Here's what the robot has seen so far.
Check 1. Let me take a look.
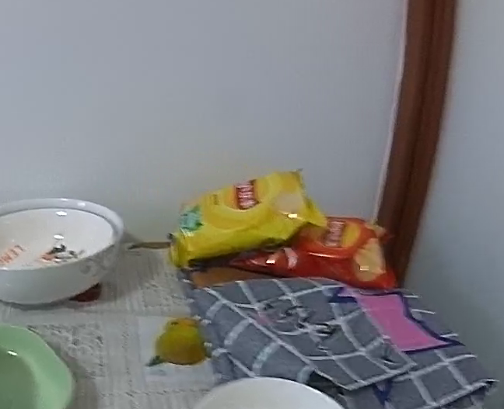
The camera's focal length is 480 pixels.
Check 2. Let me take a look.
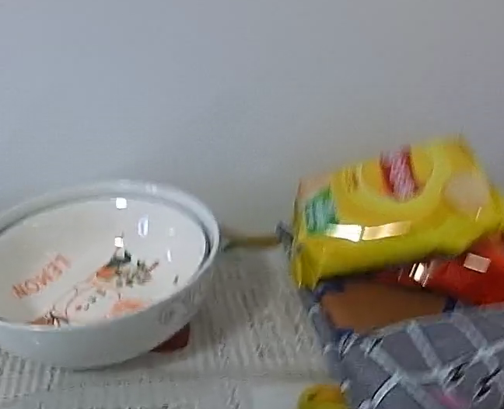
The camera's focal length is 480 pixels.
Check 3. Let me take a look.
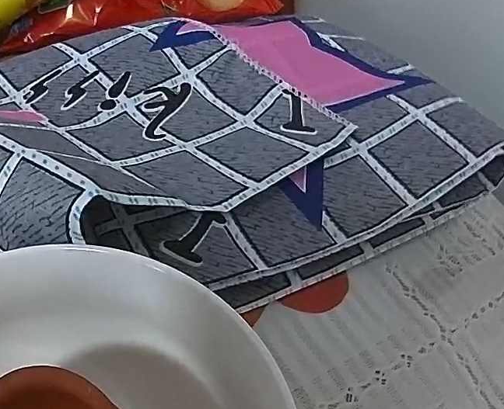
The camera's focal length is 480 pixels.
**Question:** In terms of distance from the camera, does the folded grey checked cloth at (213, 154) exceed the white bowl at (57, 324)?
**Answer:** yep

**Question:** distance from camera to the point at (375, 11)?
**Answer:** 0.440 m

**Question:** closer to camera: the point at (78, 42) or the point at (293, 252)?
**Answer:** the point at (293, 252)

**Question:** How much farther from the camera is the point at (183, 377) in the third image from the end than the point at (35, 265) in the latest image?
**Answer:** 0.281 m

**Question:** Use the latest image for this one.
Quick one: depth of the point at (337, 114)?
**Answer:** 0.237 m

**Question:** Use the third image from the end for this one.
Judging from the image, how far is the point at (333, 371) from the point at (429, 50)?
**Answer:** 0.508 m

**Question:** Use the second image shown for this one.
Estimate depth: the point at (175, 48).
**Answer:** 0.394 m

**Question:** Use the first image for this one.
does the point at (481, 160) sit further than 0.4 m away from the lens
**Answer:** yep

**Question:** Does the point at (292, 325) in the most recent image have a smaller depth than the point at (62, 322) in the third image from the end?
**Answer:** yep

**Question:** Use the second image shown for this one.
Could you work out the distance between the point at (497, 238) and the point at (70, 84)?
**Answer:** 0.380 m

